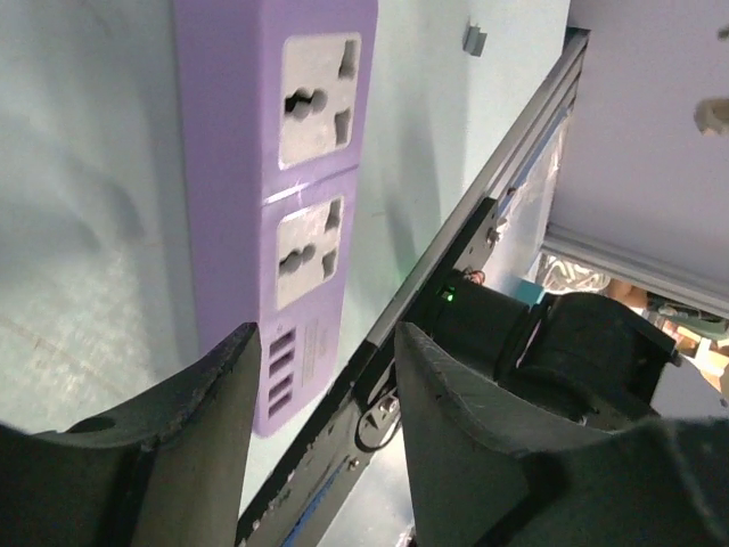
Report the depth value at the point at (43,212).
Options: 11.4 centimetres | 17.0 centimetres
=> 11.4 centimetres
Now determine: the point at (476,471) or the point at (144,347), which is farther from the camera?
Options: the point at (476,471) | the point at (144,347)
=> the point at (144,347)
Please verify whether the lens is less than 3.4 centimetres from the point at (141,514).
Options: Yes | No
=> No
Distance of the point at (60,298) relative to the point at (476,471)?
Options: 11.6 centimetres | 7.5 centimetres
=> 11.6 centimetres
